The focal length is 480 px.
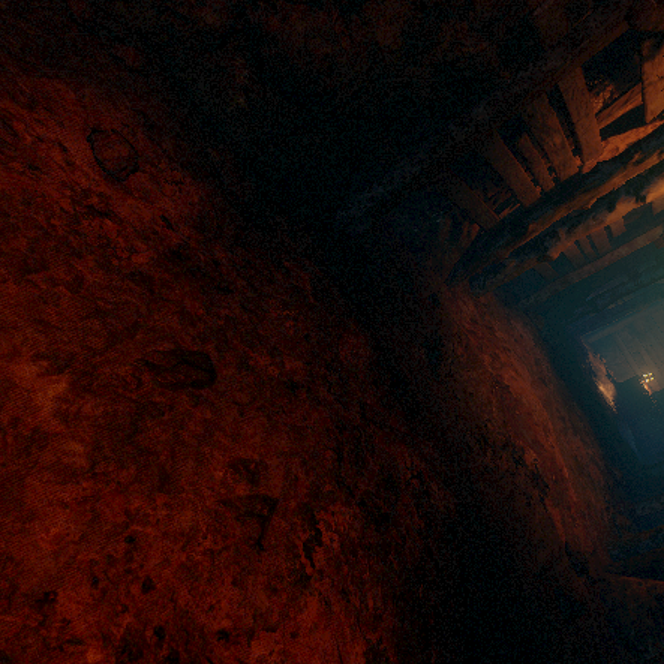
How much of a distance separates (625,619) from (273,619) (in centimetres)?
447

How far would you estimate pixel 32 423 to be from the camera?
1643mm

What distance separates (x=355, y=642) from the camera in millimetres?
2019

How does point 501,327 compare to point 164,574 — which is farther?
point 501,327

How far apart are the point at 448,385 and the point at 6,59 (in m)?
4.06

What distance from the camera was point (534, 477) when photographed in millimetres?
5090

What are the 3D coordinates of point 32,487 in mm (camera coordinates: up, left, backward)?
(-492, 941, -1553)

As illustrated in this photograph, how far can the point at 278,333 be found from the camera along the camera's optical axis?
2737mm

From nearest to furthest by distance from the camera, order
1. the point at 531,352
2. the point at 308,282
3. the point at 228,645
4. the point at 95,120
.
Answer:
the point at 228,645
the point at 95,120
the point at 308,282
the point at 531,352

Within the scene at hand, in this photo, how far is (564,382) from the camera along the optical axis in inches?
383

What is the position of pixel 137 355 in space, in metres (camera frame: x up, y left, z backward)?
(-0.10, 0.81, -2.05)

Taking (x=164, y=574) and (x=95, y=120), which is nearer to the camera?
(x=164, y=574)

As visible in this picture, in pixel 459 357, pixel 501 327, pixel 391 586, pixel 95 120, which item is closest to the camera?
pixel 391 586

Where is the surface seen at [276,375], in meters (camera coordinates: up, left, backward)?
(-0.23, 0.29, -2.55)

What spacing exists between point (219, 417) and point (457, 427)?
288 centimetres

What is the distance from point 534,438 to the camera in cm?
569

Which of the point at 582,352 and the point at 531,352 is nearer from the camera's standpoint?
the point at 531,352

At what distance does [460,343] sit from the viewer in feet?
17.2

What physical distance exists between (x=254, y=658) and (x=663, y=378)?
821 inches

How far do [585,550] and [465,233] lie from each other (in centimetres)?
392

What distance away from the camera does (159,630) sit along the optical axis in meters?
1.55

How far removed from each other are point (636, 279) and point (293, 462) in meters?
12.1

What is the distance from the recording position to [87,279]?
6.84 ft
